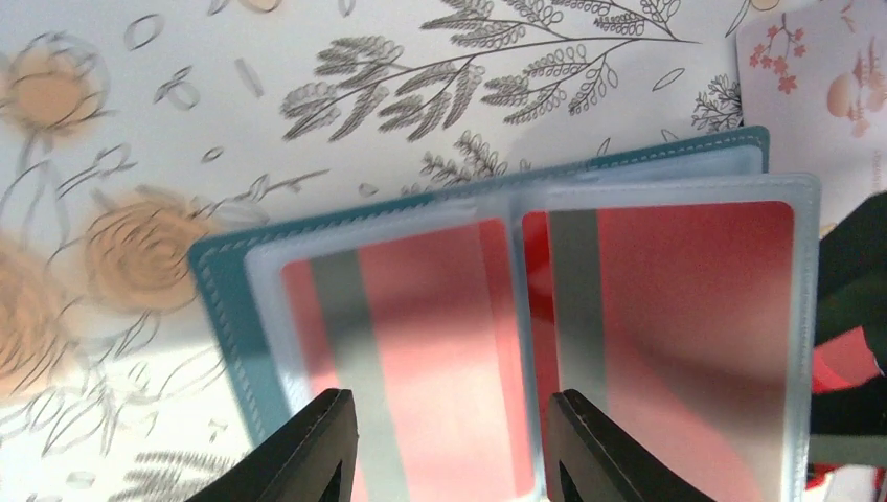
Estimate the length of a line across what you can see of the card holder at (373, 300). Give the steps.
True span ≈ 13.1 cm
Edge pixels: (211, 317), (810, 314)
Span in pixels = √((810 - 211)² + (317 - 314)²) = 599 px
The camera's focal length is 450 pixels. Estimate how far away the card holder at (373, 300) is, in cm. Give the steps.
Depth = focal length × true span / span in pixels = 450 × 13.1 / 599 = 9.8 cm
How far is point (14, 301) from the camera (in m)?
0.10
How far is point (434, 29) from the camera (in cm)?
10.7
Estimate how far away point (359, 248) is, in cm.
10.4
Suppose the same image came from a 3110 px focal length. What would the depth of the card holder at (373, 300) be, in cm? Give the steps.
Depth = focal length × true span / span in pixels = 3110 × 13.1 / 599 = 68.0 cm
